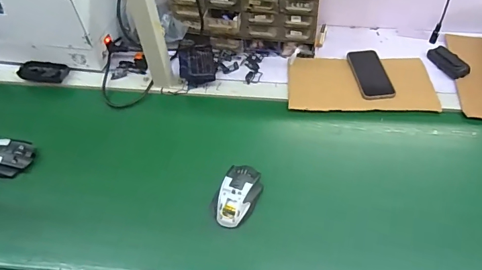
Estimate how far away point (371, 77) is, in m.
0.893
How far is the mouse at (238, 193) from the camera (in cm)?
67.3
